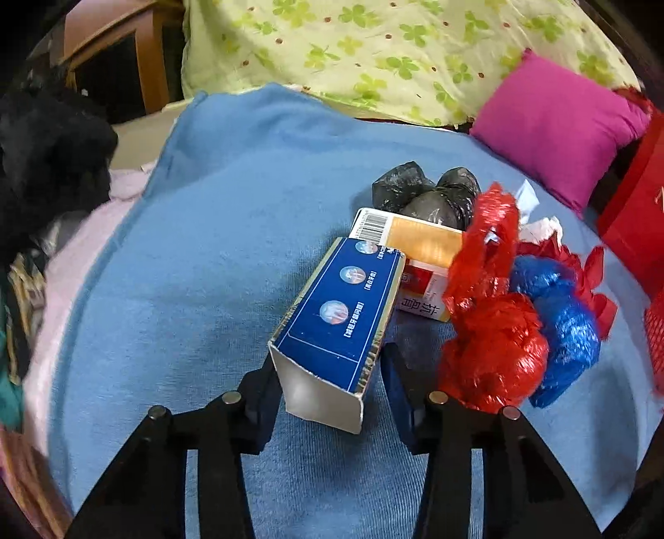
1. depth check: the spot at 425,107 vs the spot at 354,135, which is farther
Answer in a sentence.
That would be the spot at 425,107.
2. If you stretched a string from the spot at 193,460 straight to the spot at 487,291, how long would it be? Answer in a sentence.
My estimate is 19.0 cm.
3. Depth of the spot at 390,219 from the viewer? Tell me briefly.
About 17.0 cm.
